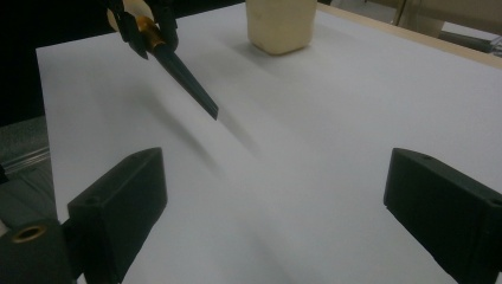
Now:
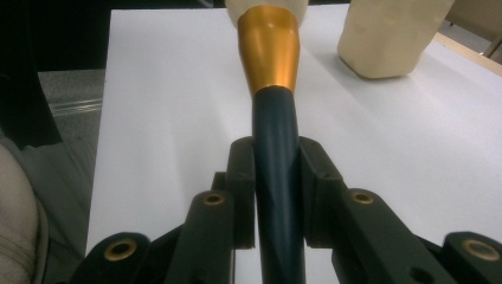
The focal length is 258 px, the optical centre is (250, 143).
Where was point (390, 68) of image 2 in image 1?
[291, 41]
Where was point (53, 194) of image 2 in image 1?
[18, 218]
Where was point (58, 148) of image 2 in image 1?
[13, 181]
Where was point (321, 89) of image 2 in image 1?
[239, 71]
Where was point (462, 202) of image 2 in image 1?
[355, 125]
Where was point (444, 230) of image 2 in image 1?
[342, 145]
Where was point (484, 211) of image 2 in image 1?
[370, 126]
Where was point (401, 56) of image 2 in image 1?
[296, 30]
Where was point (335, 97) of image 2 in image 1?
[252, 74]
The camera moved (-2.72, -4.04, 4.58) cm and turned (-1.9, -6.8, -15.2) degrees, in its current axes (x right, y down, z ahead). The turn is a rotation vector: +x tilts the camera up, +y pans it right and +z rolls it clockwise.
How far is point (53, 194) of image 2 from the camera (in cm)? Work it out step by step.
In image 1: (18, 218)
Lens distortion: small
Corrected for the turn = (18, 218) rotated by (1.9, 6.8, 15.2) degrees = (60, 149)
Parallax in y = 149 - 194 = -45 px
Pixels from centre = 149 - 143 = 6 px
Depth = (focal length * move down - pixels from centre * move ahead) / parallax = (258 * (-4.04) - 6 * 4.58) / (-45) = (-1042.32 - 27.48) / (-45) = -1069.8 / (-45) = 23.8 cm
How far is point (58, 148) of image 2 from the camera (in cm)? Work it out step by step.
In image 1: (13, 181)
Lens distortion: small
Corrected for the turn = (13, 181) rotated by (1.9, 6.8, 15.2) degrees = (64, 116)
Parallax in y = 116 - 148 = -32 px
Pixels from centre = 116 - 143 = -27 px
Depth = (focal length * move down - pixels from centre * move ahead) / parallax = (258 * (-4.04) - (-27) * 4.58) / (-32) = (-1042.32 - (-123.66)) / (-32) = -918.66 / (-32) = 28.7 cm
